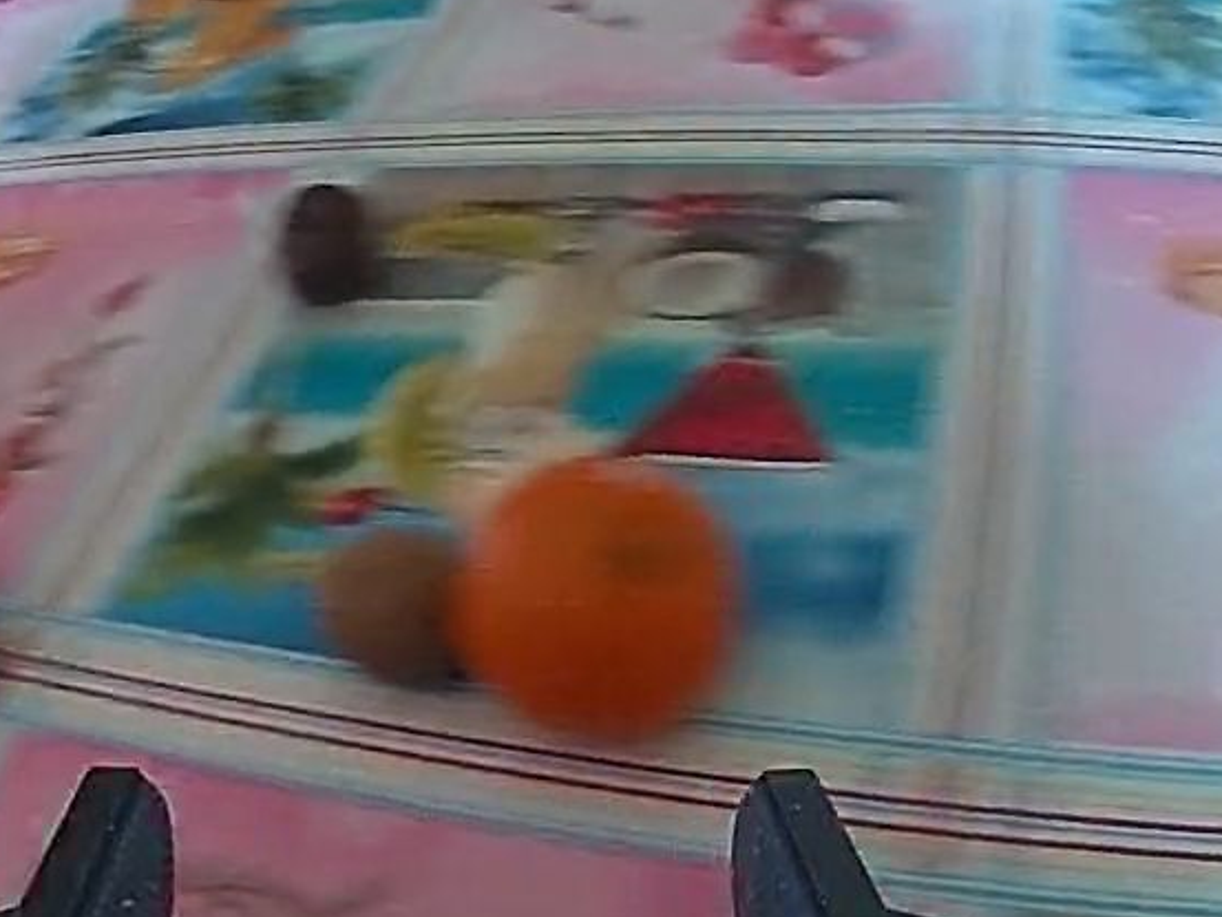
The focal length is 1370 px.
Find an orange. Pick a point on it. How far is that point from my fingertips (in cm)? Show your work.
Where the fingertips would meet: at (462, 820), depth ≈ 12.9 cm
Orange: at (595, 602), depth ≈ 16.0 cm
Forward = object depth - fingertip depth = 16.0 - 12.9 = 3.1 cm
Right of the fingertips ≈ 1.6 cm
Down from the fingertips ≈ -1.8 cm
Straight-line distance = √(forward² + right² + down²) = √(3.1² + 1.6² + (-1.8)²) = 3.9 cm
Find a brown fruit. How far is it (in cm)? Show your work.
Position in the image: (385, 591)
Edges: (387, 526), (387, 681)
Apparent size = 681 - 526 = 155 px
True size ≈ 2.1 cm
Distance = focal length × true size / apparent size = 1370 × 2.1 / 155 = 18.6 cm
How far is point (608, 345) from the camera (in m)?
0.233
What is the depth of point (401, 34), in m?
0.349
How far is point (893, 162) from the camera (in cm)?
25.2
